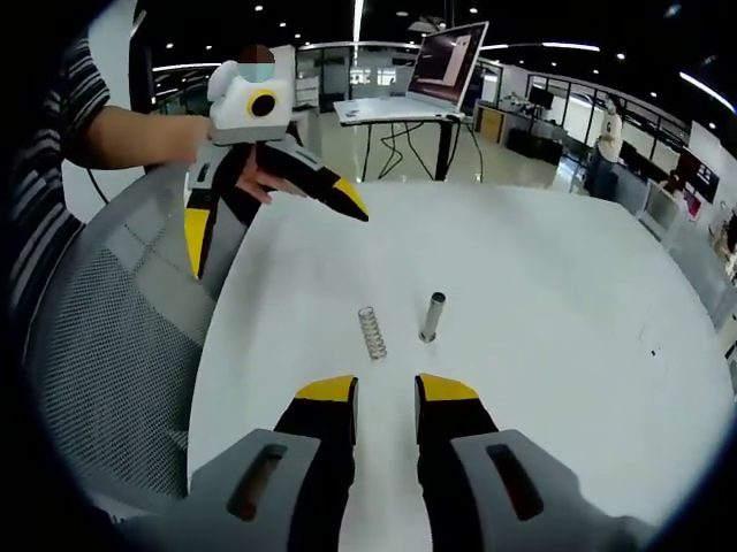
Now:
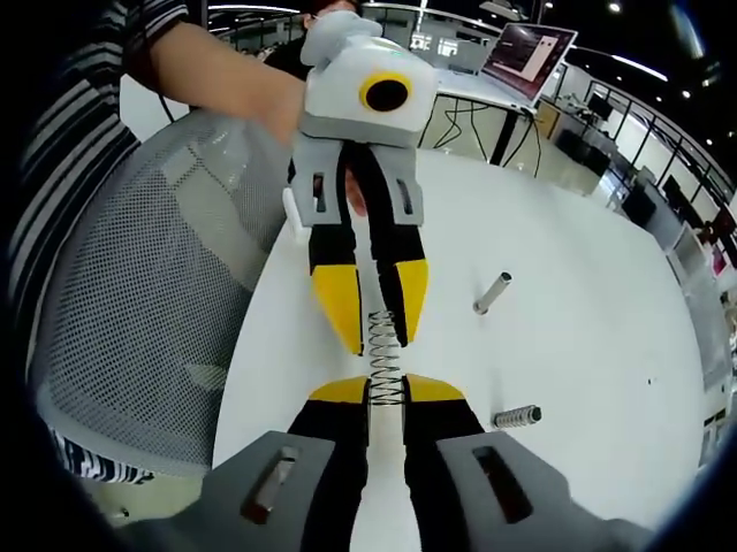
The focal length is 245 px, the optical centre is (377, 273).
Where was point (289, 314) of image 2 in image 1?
[234, 374]
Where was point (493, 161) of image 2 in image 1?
[438, 177]
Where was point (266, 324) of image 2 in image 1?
[215, 386]
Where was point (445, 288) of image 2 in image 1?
[385, 321]
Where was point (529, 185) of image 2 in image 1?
[472, 192]
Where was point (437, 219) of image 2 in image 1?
[372, 251]
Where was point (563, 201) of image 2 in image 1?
[513, 198]
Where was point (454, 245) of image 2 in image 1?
[392, 274]
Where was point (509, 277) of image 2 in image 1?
[443, 297]
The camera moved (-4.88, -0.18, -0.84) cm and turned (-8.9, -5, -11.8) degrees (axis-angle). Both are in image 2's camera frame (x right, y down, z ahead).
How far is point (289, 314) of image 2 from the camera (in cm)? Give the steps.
Match in image 1: (234, 374)
Lens distortion: too large to triangulate
Depth ≈ 21.8 cm
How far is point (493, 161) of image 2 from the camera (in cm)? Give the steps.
Match in image 1: (438, 177)
Lens distortion: too large to triangulate
Depth ≈ 68.0 cm
